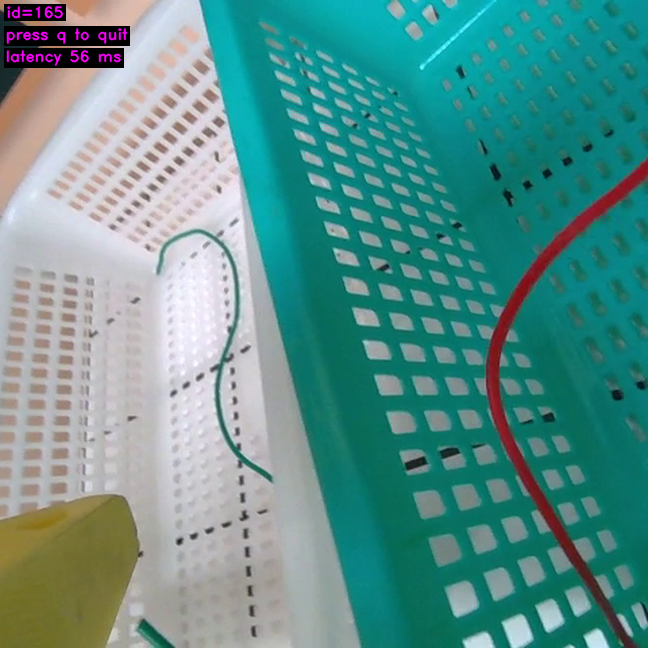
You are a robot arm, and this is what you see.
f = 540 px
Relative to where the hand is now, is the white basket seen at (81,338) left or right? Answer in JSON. {"answer": "left"}
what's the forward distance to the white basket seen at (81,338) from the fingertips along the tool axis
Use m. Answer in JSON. {"answer_m": 0.263}
